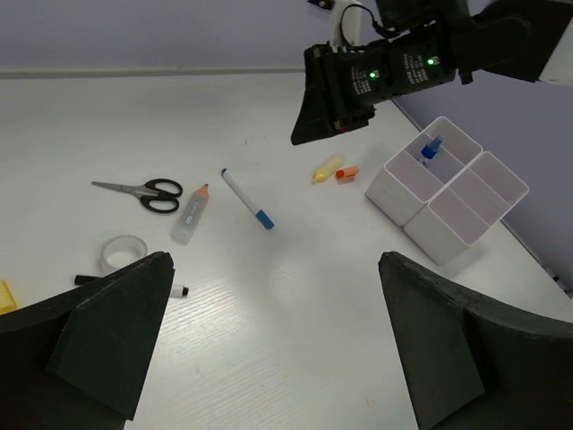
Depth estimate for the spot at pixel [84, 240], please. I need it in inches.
~16.2 inches
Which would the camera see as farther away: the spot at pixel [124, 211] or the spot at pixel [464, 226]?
The spot at pixel [464, 226]
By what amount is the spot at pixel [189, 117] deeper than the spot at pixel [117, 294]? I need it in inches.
~19.3 inches
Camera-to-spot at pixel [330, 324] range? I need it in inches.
~18.0 inches
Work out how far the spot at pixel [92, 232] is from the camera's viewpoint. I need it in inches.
~16.6 inches
